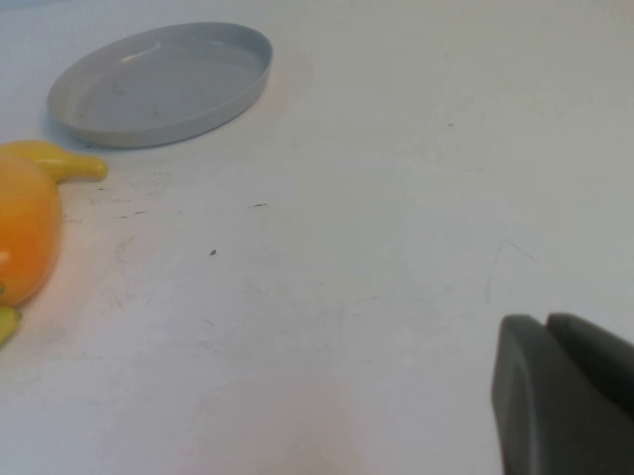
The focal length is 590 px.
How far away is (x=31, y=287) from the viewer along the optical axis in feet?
0.988

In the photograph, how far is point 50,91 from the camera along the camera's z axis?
47.9 cm

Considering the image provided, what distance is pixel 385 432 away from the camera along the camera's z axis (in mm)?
245

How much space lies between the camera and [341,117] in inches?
17.09

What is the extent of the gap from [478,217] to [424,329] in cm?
8.9

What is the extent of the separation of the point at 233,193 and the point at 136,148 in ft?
0.322

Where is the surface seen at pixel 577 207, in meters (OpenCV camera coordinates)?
(0.150, -0.021, 0.335)

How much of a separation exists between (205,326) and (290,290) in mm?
47

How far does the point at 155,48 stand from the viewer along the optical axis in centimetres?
54.4

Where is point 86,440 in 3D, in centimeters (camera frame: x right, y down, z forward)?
(-9.5, 8.4, 25.7)

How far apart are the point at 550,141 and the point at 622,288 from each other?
0.131 metres

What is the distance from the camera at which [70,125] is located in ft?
1.438

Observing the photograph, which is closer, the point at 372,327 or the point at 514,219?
the point at 372,327

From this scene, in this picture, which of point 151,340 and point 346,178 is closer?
point 151,340

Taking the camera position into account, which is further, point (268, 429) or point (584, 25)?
point (584, 25)

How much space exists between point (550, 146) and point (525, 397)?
12.51 inches

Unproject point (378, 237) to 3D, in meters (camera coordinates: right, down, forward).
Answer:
(0.039, -0.003, 0.333)

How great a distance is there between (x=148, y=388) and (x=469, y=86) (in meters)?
0.319

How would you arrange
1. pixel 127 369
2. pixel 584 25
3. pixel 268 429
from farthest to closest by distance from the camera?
1. pixel 584 25
2. pixel 127 369
3. pixel 268 429

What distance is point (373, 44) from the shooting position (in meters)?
0.519

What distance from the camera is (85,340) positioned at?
299 mm

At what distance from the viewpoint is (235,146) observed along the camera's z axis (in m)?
0.418

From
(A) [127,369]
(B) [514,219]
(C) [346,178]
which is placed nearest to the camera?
(A) [127,369]
